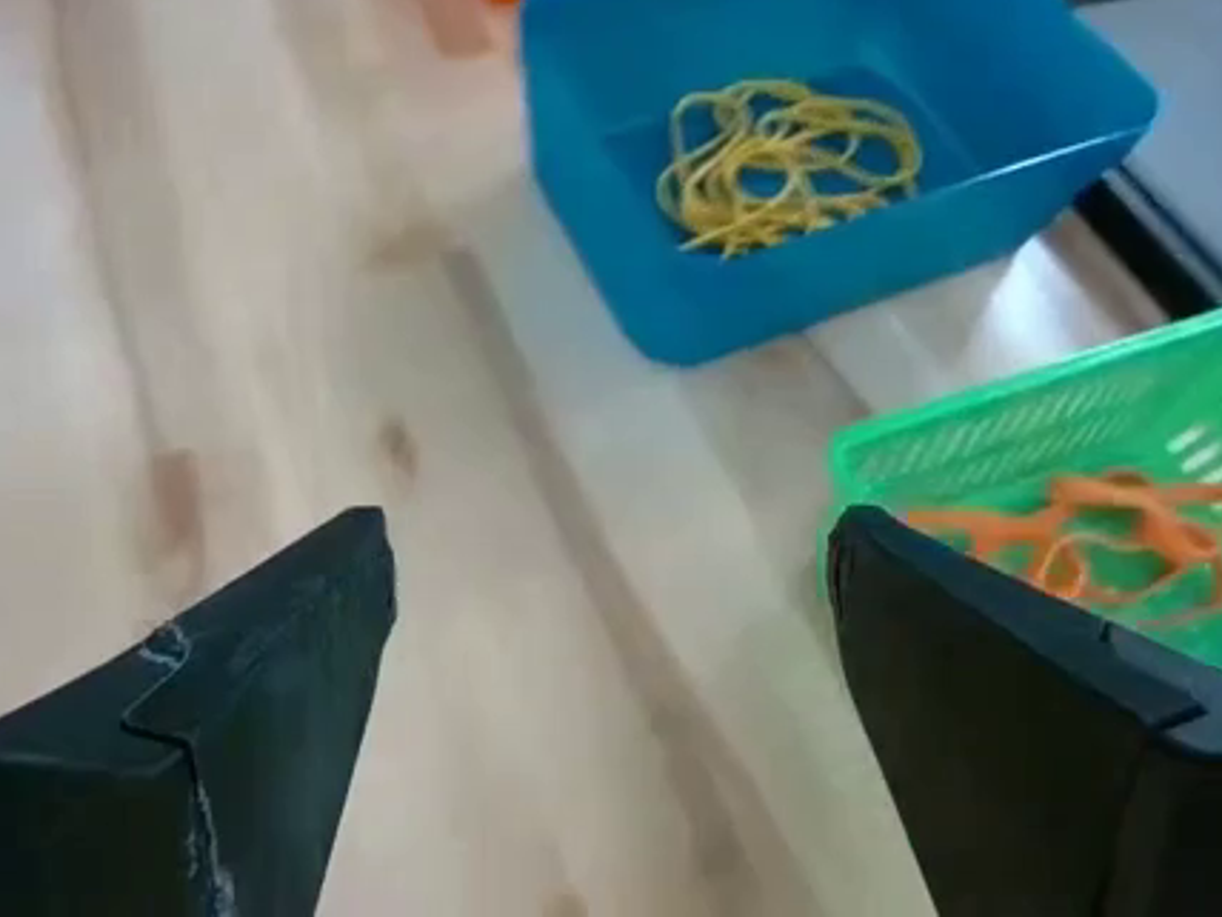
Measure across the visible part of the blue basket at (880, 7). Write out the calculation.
True size ≈ 19.1 cm
Edges: (550, 198), (1082, 26)
Size in pixels = sqrt((1082 - 550)^2 + (198 - 26)^2) = 559 px
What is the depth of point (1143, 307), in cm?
33.5
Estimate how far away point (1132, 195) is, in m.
0.340
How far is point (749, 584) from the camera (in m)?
0.271
